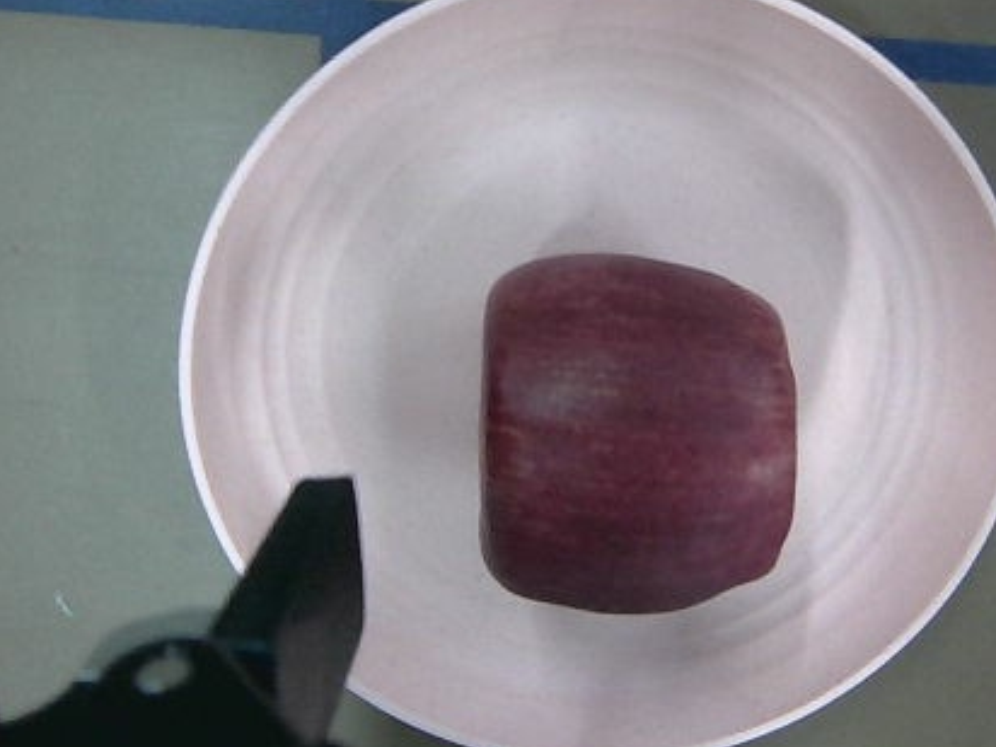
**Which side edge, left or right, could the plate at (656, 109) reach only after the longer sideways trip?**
left

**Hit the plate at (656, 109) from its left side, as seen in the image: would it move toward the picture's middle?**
no

